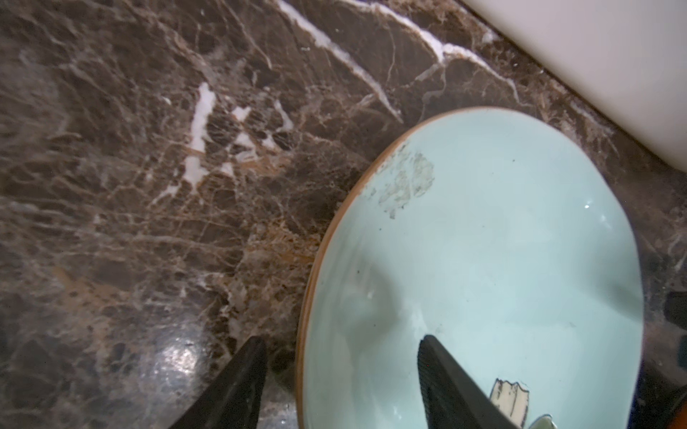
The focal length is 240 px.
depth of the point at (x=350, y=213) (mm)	90
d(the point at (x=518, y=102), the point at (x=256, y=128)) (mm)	156
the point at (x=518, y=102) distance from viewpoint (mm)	149
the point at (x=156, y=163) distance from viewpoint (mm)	92
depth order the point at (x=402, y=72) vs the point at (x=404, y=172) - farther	point at (x=402, y=72)
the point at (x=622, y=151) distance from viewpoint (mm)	178
